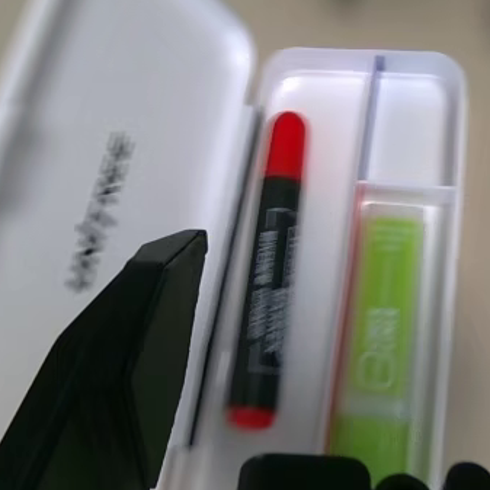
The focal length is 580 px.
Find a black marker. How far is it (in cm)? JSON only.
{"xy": [271, 265], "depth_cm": 21.4}
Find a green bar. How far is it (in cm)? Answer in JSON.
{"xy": [377, 339], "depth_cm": 20.2}
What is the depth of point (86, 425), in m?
0.075
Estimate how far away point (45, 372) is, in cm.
7.7
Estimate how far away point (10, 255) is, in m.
0.160
